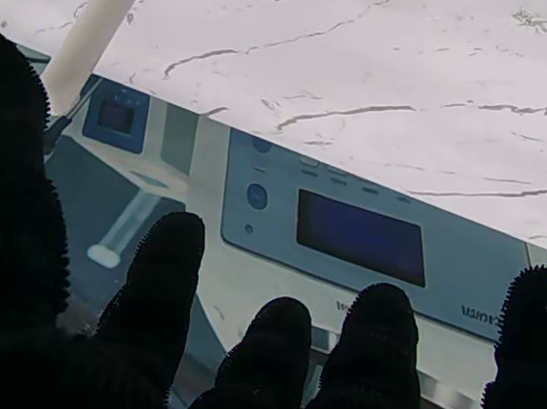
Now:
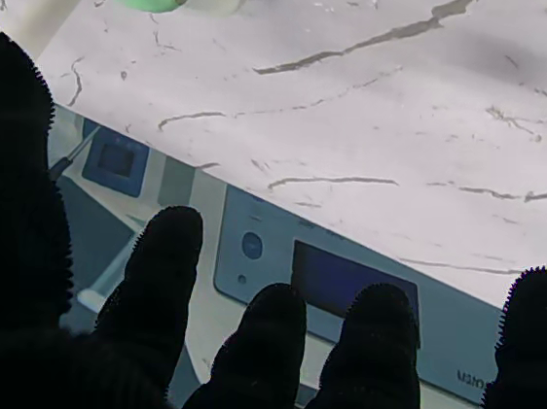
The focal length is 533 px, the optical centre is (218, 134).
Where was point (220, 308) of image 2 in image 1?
[228, 257]
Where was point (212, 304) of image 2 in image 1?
[219, 253]
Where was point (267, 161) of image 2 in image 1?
[277, 99]
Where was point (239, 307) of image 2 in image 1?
[247, 255]
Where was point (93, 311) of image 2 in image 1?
[102, 265]
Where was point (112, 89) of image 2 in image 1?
[116, 35]
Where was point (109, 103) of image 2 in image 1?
[113, 51]
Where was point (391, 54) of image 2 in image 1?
out of view
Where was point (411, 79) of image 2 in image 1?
out of view
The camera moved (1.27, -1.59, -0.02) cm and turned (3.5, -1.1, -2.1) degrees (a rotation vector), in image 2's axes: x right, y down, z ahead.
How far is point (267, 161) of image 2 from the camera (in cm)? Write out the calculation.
In image 1: (277, 99)
Lens distortion: small
Corrected for the turn = (277, 99) rotated by (-3.5, 1.1, 2.1) degrees = (288, 134)
Parallax in y = 134 - 161 = -27 px
Pixels from centre = 134 - 134 = 0 px
Depth = (focal length * move down - pixels from centre * move ahead) / parallax = (533 * (-1.59) - 0 * (-0.02)) / (-27) = (-847.47 - 0) / (-27) = -847.47 / (-27) = 31.4 cm
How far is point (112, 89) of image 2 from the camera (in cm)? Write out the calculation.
In image 1: (116, 35)
Lens distortion: small
Corrected for the turn = (116, 35) rotated by (-3.5, 1.1, 2.1) degrees = (131, 65)
Parallax in y = 65 - 89 = -24 px
Pixels from centre = 65 - 134 = -69 px
Depth = (focal length * move down - pixels from centre * move ahead) / parallax = (533 * (-1.59) - (-69) * (-0.02)) / (-24) = (-847.47 - 1.38) / (-24) = -848.85 / (-24) = 35.4 cm
